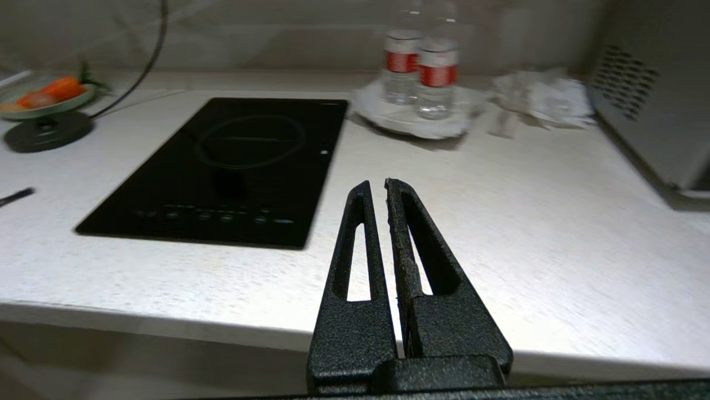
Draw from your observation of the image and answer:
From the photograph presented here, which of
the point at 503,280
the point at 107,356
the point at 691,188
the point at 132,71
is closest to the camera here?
the point at 503,280

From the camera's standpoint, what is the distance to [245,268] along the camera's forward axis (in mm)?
408

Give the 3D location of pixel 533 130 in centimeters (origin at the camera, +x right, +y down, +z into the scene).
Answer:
(31.6, -12.6, 63.8)

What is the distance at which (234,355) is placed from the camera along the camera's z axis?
1.451ft

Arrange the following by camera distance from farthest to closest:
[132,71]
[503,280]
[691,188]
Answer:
[132,71]
[691,188]
[503,280]

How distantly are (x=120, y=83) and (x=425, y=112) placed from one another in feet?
2.38

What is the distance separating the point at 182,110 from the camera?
741 millimetres

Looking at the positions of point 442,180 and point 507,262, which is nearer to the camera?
point 507,262

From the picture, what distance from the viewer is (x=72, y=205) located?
506 millimetres

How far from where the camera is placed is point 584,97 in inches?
26.21

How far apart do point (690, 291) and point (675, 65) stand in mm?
296

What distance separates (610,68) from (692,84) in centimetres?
19.8

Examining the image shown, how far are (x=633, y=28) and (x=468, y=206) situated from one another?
405 mm

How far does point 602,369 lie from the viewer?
325 millimetres

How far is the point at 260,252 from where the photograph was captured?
426mm

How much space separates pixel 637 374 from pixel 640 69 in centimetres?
45.0

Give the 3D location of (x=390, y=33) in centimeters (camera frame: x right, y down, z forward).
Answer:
(5.8, -29.0, 61.9)

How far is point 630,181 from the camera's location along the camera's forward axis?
0.52m

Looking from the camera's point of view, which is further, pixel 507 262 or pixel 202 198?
pixel 202 198

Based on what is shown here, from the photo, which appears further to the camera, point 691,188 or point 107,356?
point 107,356

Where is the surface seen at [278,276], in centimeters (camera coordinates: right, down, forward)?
(-8.7, 8.5, 39.8)

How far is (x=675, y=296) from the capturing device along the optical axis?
0.36 metres

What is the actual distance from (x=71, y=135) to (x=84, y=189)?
0.19m
